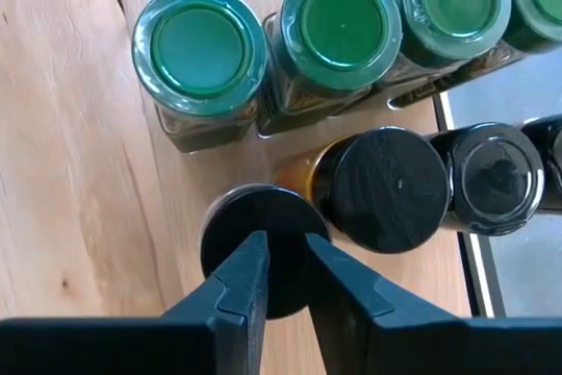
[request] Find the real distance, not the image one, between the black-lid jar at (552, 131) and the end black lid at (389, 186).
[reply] about 78mm
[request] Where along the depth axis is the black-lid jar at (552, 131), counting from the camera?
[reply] about 131mm
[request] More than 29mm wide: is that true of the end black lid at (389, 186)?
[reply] yep
